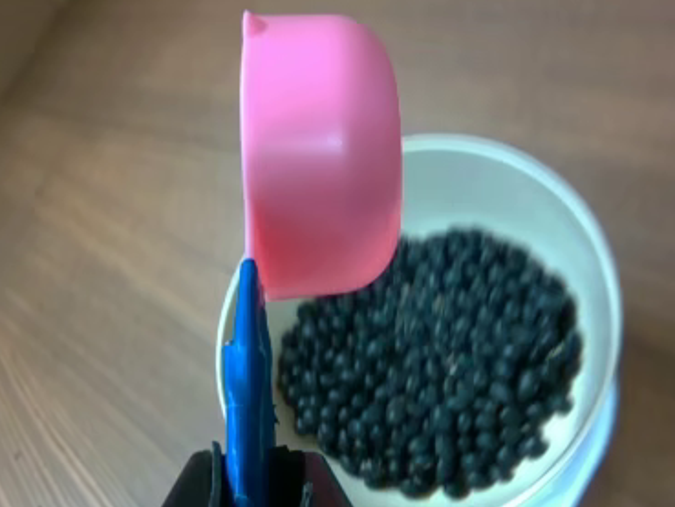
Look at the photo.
1. What's the camera's distance to the spot at pixel (165, 317)? Measure in cm.
44.9 cm
2. Checking: how far is the spot at pixel (48, 218) from my camera right now? Measure in cm.
59.6 cm
3. Could you estimate how far the spot at pixel (328, 222) is from the camera? Measure in cm.
12.9 cm
4. Give the depth of the spot at pixel (566, 207) relative to the camera. Measure in cm.
23.0 cm
